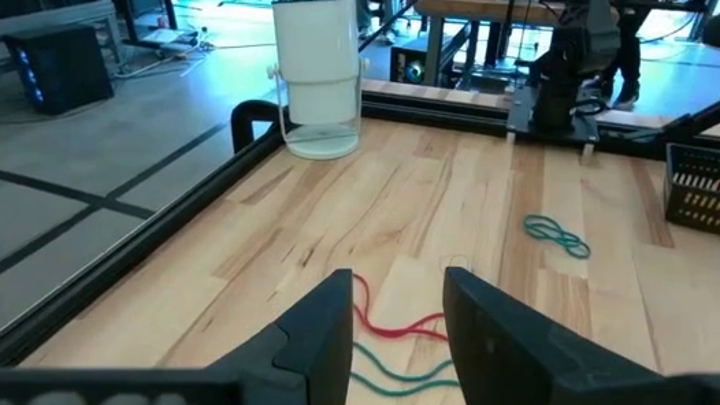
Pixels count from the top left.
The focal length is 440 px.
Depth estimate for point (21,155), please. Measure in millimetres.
Approximately 2428 millimetres
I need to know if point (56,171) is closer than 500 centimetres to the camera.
Yes
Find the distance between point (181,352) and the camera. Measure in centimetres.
Approximately 33 centimetres
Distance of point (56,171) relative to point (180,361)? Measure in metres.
Approximately 2.42 metres
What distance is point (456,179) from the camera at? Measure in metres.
Approximately 0.56 metres
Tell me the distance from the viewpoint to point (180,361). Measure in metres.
Approximately 0.33 metres
